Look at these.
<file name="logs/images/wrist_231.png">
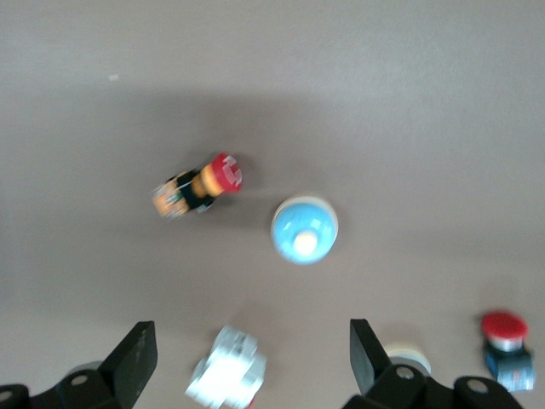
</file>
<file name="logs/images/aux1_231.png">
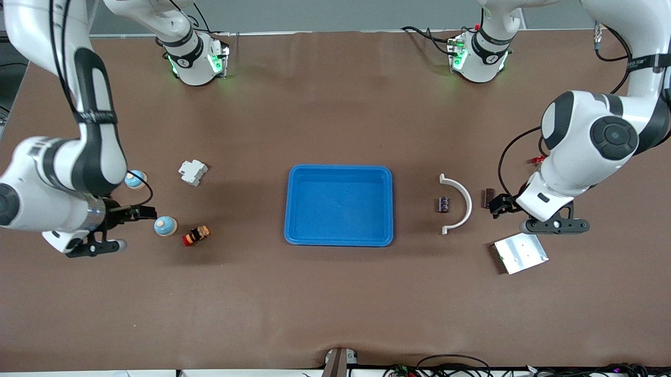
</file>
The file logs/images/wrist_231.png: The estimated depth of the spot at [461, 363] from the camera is 14.4 inches.
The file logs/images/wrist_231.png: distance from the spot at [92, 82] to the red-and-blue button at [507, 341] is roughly 18.4 inches
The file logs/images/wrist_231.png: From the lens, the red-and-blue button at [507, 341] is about 12.5 inches away.
